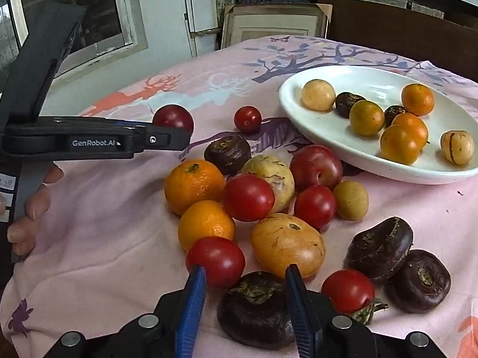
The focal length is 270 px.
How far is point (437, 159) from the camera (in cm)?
21.8
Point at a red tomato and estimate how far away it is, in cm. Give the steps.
Pixel: (223, 260)
Edges: (194, 243), (239, 277)
Size in pixels = √((239 − 194)² + (277 − 243)²) = 56 px
Real size ≈ 3.0 cm
Depth = focal length × real size / size in pixels = 270 × 3.0 / 56 = 14.5 cm
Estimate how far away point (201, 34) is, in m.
1.342
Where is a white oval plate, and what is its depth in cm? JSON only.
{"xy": [362, 77], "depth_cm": 33.4}
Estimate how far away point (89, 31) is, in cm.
95.9
